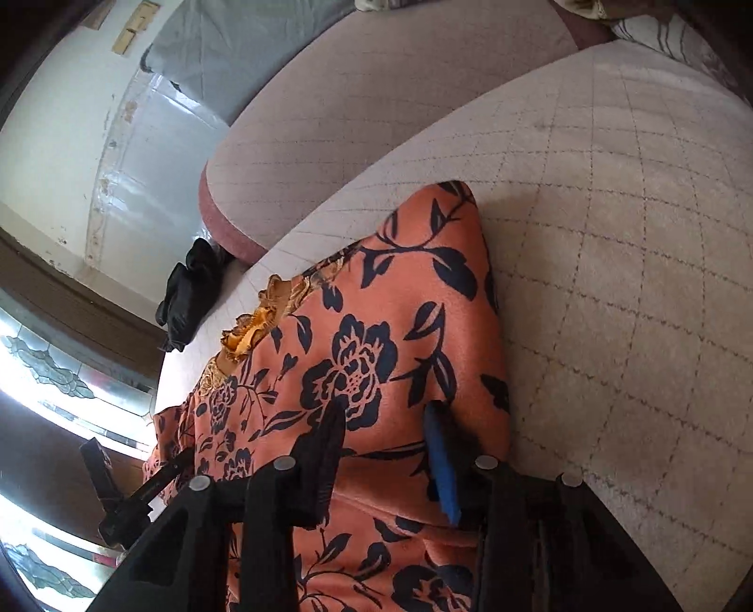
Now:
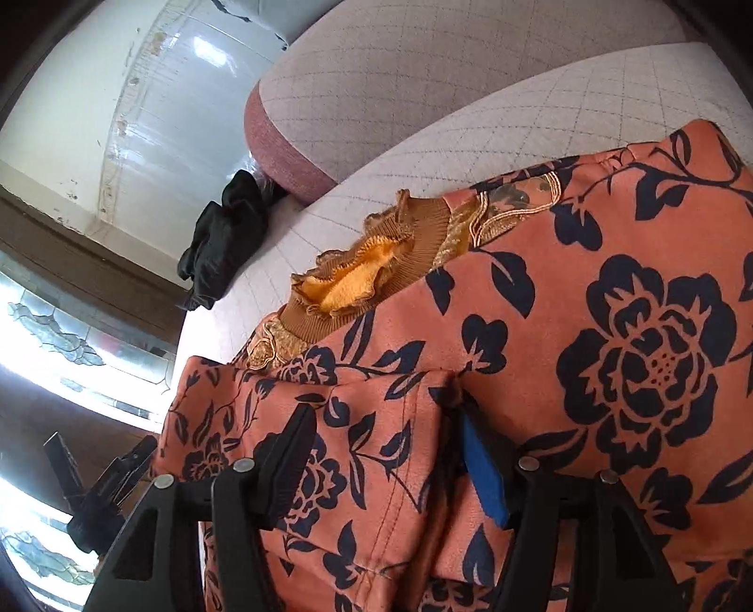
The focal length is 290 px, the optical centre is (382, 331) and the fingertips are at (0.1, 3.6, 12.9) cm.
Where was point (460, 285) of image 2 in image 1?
[284, 336]
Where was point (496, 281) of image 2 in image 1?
[298, 333]
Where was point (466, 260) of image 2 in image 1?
[287, 321]
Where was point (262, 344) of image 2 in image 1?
[206, 378]
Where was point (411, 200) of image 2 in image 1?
[277, 282]
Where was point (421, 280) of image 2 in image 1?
[269, 335]
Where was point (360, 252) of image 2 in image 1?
[253, 317]
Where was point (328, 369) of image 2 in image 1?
[234, 389]
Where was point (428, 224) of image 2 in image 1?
[282, 299]
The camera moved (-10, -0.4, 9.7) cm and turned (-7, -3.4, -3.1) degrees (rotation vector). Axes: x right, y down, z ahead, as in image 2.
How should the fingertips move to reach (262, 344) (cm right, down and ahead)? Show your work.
Match in image 1: (206, 378)
Lens distortion: too large to triangulate
Estimated depth ≈ 23.2 cm
Right of the camera ≈ -10.2 cm
Down from the camera ≈ 1.1 cm
Offset = (right, down, depth) - fingertips = (-10.2, 1.1, 23.2) - (0.1, 3.6, 12.9) = (-10.3, -2.5, 10.3) cm
Between the fingers? no
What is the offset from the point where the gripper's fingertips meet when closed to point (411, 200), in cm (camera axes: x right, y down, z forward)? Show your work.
Match in image 1: (277, 282)
Lens distortion: too large to triangulate
Estimated depth ≈ 17.0 cm
Right of the camera ≈ 1.9 cm
Down from the camera ≈ -8.3 cm
Offset = (right, down, depth) - fingertips = (1.9, -8.3, 17.0) - (0.1, 3.6, 12.9) = (1.8, -11.9, 4.1) cm
Between the fingers? no
